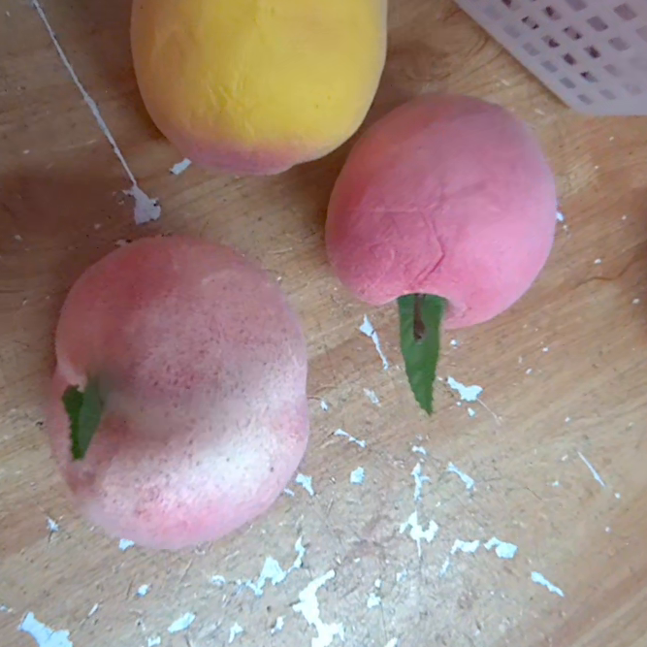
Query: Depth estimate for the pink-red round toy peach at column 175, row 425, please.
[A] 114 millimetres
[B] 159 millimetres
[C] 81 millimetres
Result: [B]
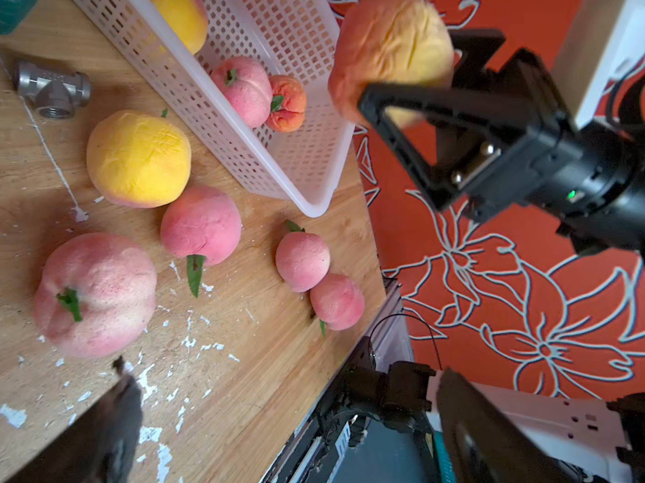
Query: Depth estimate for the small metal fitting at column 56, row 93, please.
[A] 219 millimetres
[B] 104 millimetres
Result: [A]
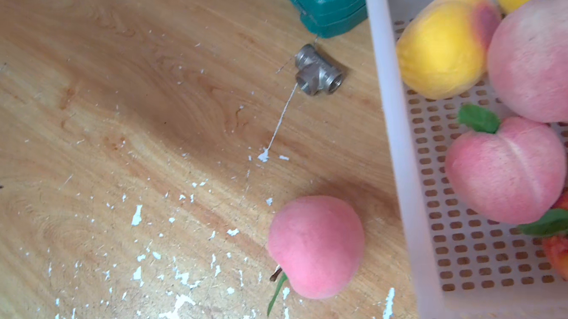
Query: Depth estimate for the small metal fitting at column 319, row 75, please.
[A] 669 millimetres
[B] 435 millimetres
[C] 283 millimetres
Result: [C]
